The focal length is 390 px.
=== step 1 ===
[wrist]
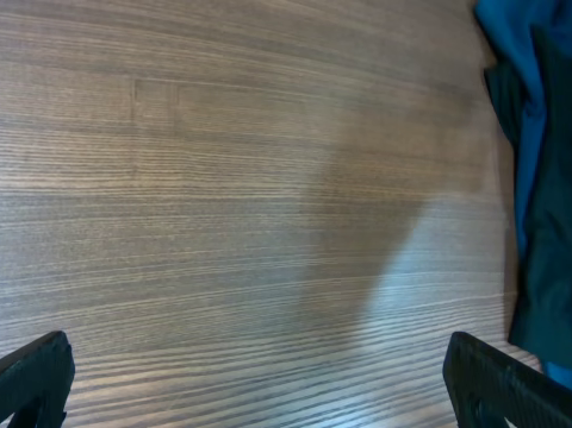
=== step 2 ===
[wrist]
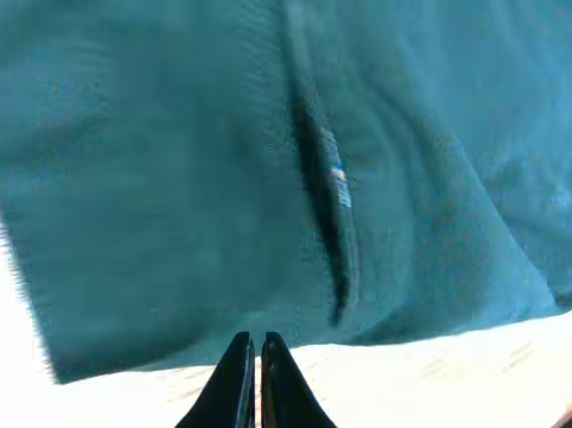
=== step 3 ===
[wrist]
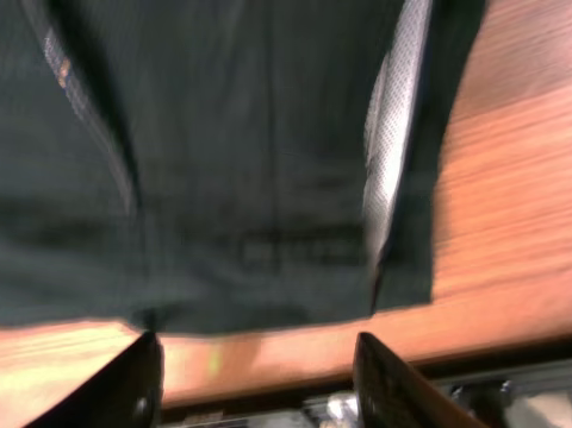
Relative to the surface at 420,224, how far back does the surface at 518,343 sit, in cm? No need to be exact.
9

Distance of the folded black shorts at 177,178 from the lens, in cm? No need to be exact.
21

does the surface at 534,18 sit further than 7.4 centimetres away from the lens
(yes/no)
Yes.

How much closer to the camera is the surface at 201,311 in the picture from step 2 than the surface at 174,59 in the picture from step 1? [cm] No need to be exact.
20

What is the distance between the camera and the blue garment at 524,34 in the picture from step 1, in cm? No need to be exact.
60

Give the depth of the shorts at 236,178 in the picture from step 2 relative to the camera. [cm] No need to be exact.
14

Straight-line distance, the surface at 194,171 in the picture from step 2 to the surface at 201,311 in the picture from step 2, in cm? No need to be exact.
5

